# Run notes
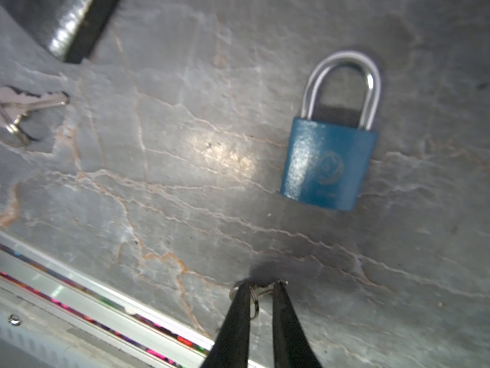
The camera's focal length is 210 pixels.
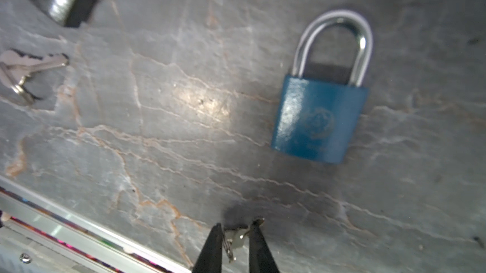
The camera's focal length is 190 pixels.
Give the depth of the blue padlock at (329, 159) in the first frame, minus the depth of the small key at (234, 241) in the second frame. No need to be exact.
-0.04 m.
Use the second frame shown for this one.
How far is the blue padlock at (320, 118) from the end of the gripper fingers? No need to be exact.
0.07 m.
